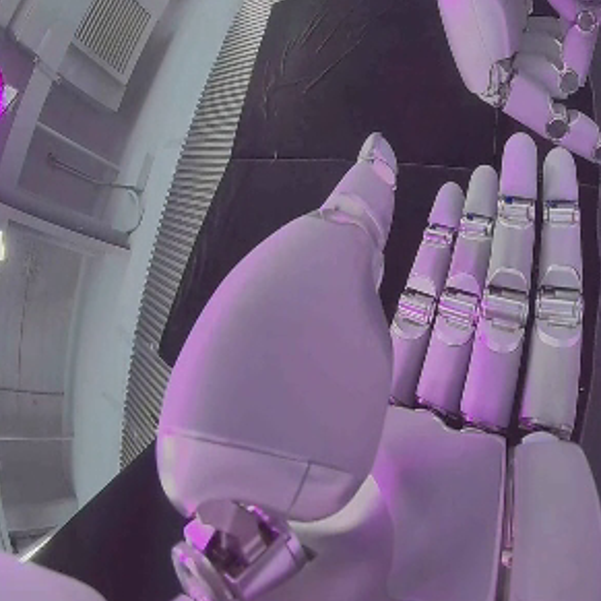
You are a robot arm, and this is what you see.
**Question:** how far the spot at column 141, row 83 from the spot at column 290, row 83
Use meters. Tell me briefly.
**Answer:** I'd say 1.46 meters.

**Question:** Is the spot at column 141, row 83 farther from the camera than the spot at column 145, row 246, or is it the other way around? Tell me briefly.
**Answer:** Looks like the spot at column 141, row 83.

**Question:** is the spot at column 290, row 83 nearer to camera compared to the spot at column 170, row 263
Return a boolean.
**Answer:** true

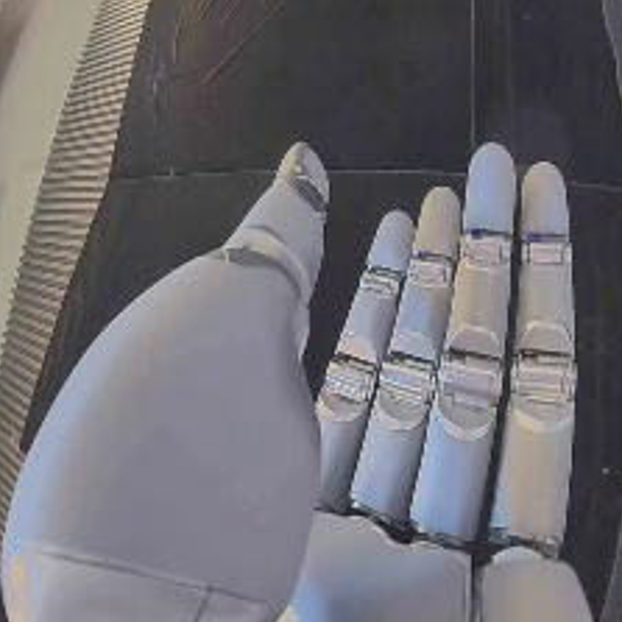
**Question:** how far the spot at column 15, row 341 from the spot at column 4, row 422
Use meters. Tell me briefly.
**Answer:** I'd say 0.23 meters.

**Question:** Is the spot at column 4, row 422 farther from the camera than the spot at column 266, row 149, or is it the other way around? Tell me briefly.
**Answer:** Looks like the spot at column 4, row 422.

